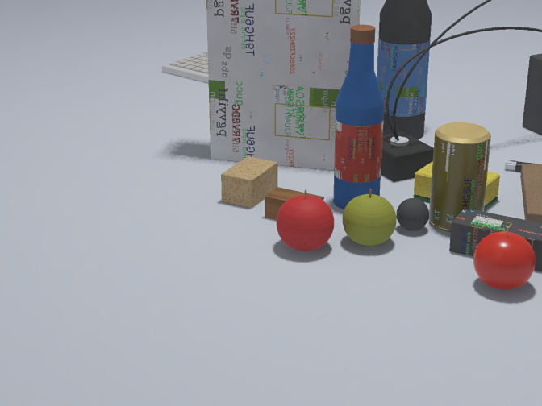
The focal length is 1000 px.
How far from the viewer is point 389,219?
1.157 metres

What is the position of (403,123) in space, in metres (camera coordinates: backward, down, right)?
(-1.493, -0.119, 0.198)

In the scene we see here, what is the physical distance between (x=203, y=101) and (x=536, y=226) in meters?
0.714

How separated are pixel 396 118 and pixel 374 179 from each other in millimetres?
254

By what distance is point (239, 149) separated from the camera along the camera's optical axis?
1.422m

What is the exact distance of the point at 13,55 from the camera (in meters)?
1.947

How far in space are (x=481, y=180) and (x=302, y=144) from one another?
294 mm

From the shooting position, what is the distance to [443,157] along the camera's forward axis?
1184mm

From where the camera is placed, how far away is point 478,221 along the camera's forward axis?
45.46 inches

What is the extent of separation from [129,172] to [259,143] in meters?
0.187

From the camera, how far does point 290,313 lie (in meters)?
1.038

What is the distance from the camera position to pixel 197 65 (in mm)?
1823

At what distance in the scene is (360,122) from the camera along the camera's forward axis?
1.225 metres

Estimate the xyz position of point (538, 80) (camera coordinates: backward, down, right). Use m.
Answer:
(-1.511, -0.186, 0.404)

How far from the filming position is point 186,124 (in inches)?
62.14

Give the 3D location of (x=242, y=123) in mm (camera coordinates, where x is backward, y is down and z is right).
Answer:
(-1405, -112, -40)

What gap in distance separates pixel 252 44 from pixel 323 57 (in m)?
0.099
